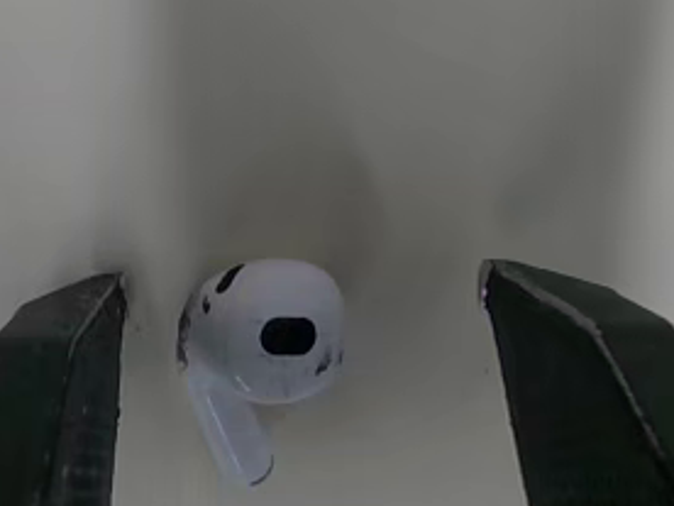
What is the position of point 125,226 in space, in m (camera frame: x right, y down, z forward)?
(-0.022, -0.003, 0.098)

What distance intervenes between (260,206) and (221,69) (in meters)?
0.015

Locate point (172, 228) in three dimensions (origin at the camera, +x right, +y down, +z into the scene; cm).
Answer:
(-1.7, -0.3, 9.9)

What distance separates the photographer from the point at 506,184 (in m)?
0.105

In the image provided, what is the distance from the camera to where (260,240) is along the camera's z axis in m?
0.102

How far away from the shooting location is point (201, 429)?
10.8 centimetres

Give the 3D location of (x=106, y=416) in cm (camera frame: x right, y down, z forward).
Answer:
(-2.2, 1.6, 9.1)

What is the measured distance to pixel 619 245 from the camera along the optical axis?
4.39 inches

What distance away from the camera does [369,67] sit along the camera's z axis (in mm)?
96

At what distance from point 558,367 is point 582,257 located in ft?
0.093

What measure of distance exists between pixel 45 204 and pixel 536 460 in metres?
0.054

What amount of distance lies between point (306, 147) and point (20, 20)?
3.1 cm

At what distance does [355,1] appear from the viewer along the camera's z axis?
3.67 inches

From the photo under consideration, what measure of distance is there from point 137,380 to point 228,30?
0.040 m

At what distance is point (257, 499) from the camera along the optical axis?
0.366 feet

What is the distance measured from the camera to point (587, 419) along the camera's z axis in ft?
0.261

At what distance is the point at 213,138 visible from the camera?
0.096 m
